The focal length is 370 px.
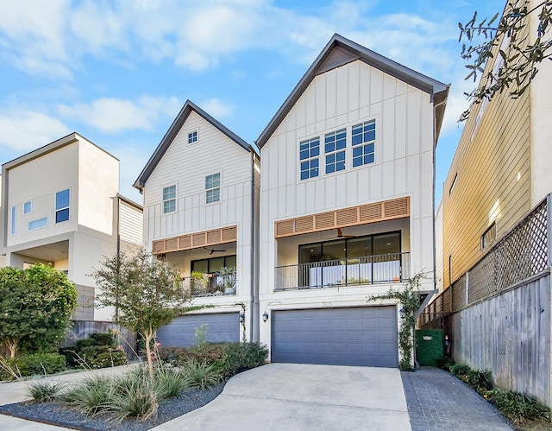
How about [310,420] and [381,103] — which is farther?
[381,103]

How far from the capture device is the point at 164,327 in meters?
15.1

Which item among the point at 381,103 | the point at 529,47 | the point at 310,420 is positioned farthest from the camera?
the point at 381,103

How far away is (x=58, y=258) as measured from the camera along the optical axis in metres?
20.4

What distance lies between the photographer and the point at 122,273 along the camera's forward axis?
25.1 feet

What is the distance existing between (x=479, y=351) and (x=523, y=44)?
699cm

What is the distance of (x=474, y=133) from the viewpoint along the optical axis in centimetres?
1291

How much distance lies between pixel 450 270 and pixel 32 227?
20.6 m

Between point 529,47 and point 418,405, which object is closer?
point 529,47

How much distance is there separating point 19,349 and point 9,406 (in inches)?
205

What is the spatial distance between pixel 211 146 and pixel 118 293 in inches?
361

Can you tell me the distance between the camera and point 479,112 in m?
12.4

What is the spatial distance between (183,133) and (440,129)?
34.8 feet

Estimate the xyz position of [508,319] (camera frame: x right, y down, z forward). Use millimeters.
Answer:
(4102, 1827, 6488)

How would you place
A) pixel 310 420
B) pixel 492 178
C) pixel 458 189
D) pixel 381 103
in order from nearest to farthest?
1. pixel 310 420
2. pixel 492 178
3. pixel 381 103
4. pixel 458 189

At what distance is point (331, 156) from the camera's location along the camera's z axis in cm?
1295

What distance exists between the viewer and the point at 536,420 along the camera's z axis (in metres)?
5.20

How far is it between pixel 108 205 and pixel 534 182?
17.3 m

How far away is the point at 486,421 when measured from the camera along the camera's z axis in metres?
5.82

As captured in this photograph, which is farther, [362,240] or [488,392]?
[362,240]

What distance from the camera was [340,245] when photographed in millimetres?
14477

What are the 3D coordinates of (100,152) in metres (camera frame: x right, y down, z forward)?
(-8.73, -3.13, 18.28)

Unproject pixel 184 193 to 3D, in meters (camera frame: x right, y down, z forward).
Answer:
(-3.92, -0.92, 15.70)
